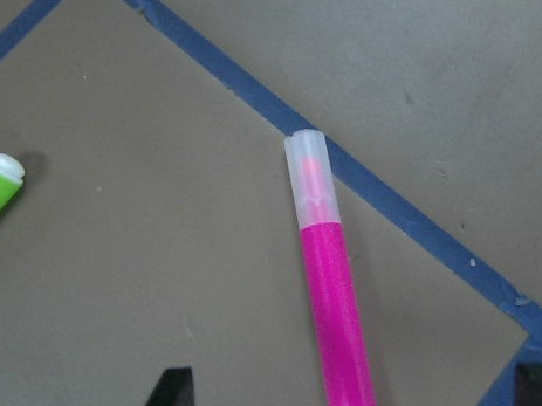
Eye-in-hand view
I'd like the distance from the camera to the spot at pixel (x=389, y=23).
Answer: The spot at pixel (x=389, y=23) has a depth from the camera of 21.7 centimeters.
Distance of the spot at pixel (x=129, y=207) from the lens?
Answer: Relative to the camera, the spot at pixel (x=129, y=207) sits at a depth of 21.5 centimeters.
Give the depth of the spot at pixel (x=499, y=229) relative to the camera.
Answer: The spot at pixel (x=499, y=229) has a depth from the camera of 19.4 centimeters.
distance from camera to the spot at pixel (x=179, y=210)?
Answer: The spot at pixel (x=179, y=210) sits 21.2 centimeters from the camera.
